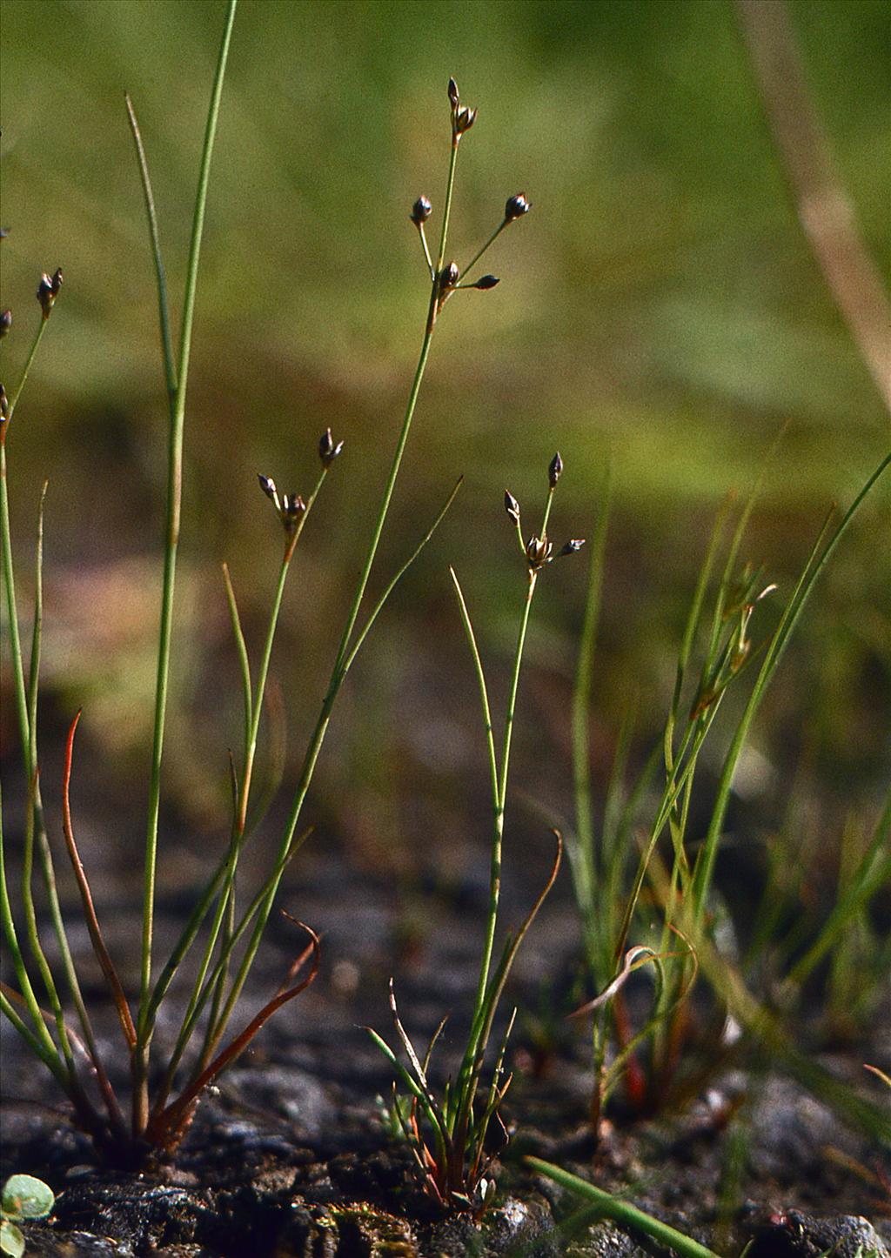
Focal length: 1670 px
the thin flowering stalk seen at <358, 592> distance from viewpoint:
13.4 centimetres
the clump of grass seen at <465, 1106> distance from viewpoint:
14.1 centimetres
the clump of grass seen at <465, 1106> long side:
6.5 centimetres
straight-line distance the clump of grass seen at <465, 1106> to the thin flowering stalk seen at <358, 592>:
4.5 centimetres
